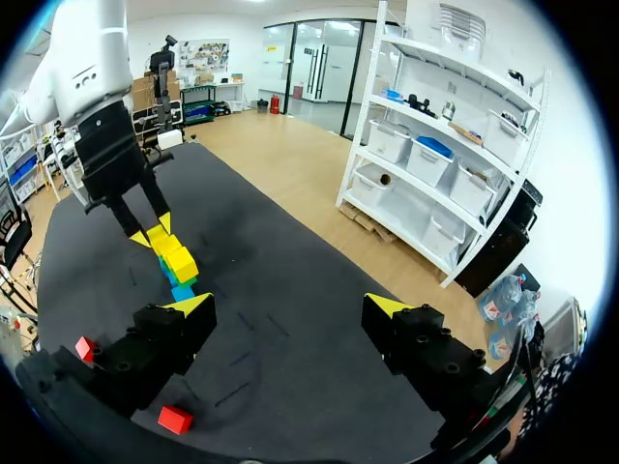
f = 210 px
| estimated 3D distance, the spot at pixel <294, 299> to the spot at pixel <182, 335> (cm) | 25.5 |
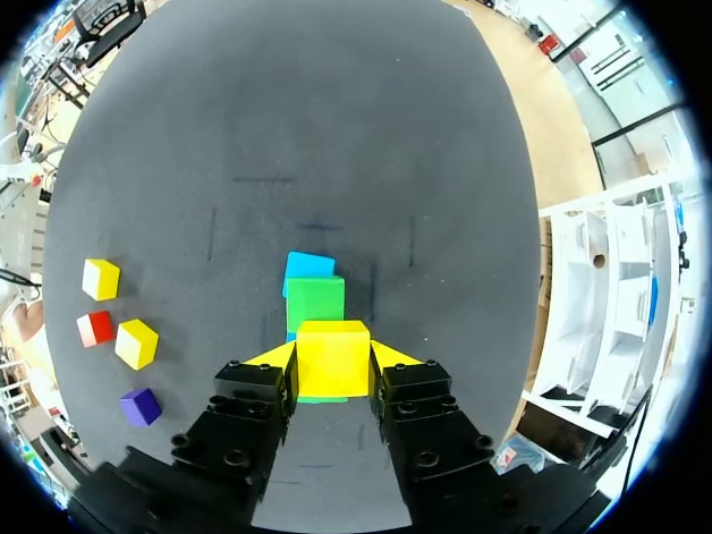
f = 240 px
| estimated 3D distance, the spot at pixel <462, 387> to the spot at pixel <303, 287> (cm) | 19.2 |
